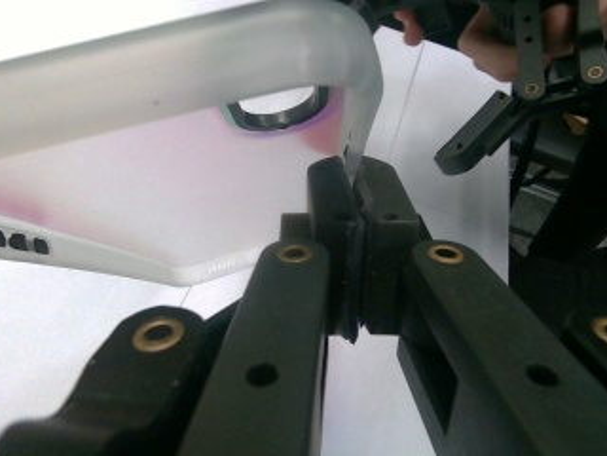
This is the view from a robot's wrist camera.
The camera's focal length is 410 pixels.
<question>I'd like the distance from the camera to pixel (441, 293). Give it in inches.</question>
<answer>2.7</answer>
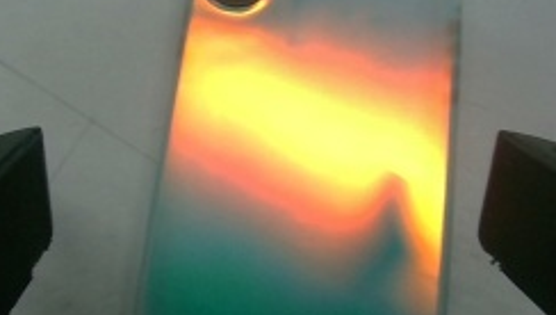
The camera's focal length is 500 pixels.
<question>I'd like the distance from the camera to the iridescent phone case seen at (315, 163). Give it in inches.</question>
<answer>5.3</answer>
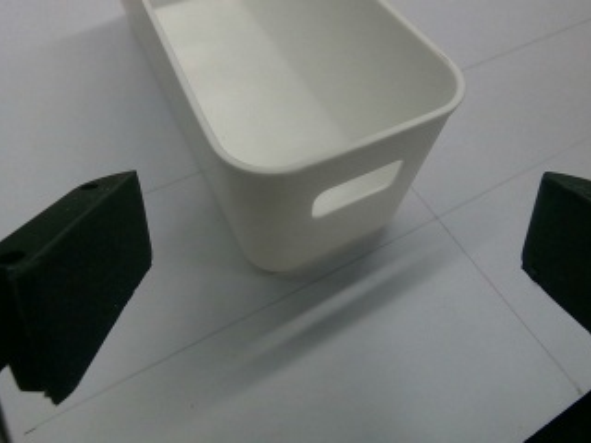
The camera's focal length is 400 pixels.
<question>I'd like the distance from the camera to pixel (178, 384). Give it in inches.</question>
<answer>7.1</answer>
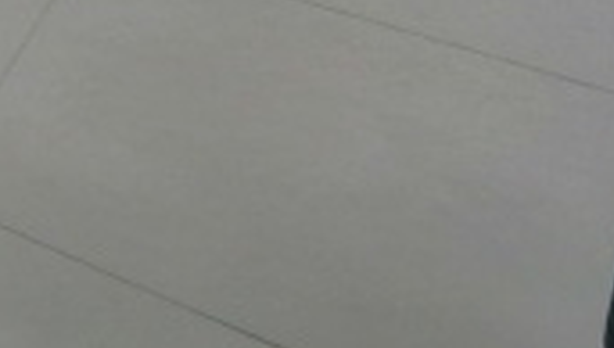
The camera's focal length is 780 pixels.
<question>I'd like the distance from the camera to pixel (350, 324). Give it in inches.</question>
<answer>7.2</answer>
